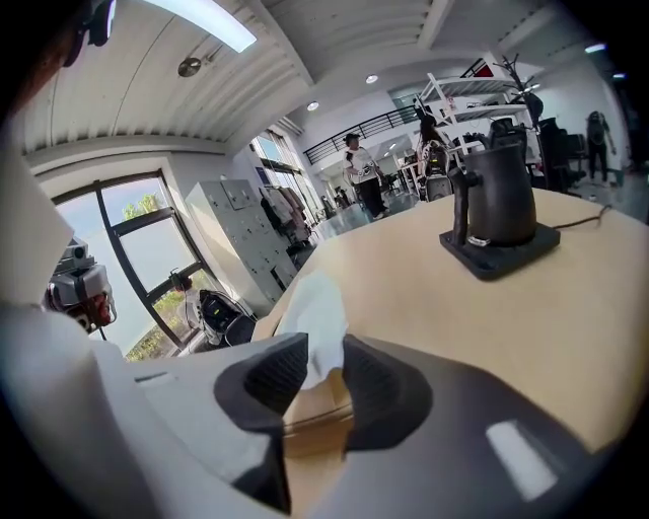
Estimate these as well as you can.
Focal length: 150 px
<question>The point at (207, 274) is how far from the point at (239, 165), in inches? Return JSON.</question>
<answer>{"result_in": 87}</answer>
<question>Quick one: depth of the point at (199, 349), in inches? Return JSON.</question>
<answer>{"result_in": 45}</answer>
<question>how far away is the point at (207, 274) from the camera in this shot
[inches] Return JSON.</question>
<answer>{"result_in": 71}</answer>
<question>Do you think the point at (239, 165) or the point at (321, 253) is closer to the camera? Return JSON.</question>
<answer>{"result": "point at (321, 253)"}</answer>
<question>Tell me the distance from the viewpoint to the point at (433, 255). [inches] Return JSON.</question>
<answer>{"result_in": 12}</answer>
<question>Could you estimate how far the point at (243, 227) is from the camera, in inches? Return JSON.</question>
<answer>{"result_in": 70}</answer>
